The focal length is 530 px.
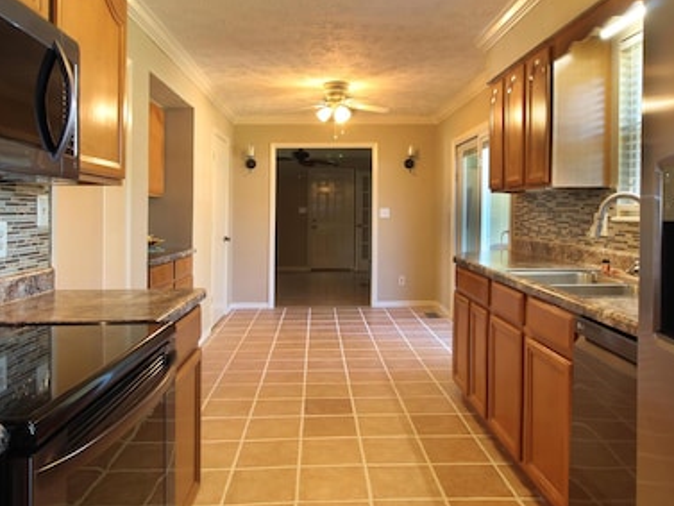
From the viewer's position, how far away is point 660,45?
1.08 meters

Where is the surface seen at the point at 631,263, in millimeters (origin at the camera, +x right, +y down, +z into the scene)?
(1345, 47, 2386)

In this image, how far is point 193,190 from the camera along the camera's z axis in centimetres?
462

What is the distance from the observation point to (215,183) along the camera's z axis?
5.53m

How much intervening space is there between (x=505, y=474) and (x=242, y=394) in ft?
5.53

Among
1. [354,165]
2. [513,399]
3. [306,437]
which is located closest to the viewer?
[513,399]

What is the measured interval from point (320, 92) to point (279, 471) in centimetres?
366

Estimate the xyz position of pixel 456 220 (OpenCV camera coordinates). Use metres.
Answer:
(1.30, -0.35, 5.69)

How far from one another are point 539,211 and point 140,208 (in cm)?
258

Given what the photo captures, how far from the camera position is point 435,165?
21.2 feet

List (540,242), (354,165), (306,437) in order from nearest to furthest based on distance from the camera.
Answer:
(306,437)
(540,242)
(354,165)

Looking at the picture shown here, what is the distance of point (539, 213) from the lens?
352 centimetres

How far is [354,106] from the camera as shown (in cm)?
467

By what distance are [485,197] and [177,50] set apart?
3.02m

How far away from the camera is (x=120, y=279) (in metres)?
2.97

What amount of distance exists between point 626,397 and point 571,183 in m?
1.53

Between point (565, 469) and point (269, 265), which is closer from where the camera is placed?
point (565, 469)

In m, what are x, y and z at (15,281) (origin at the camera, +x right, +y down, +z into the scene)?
(-1.05, 0.09, 1.72)

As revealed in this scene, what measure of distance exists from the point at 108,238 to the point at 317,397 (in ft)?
5.09

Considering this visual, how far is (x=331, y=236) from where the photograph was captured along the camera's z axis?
11.7 metres

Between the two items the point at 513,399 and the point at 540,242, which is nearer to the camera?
the point at 513,399

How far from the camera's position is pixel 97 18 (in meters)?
1.75

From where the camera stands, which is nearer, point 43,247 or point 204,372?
point 43,247
